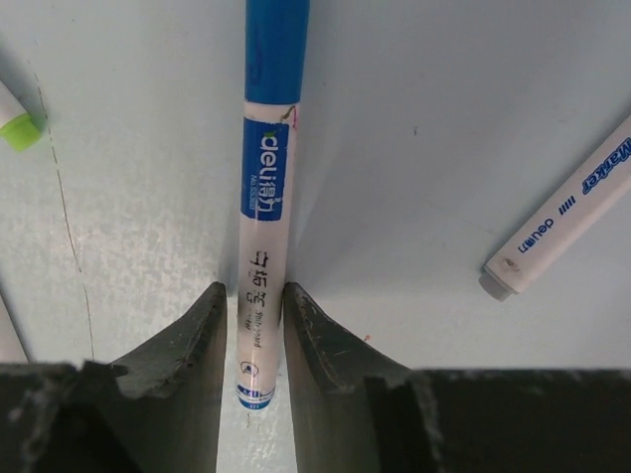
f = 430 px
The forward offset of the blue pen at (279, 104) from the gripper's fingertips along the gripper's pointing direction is 1.2 centimetres.
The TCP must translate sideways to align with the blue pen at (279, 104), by 0.7 centimetres to the right.
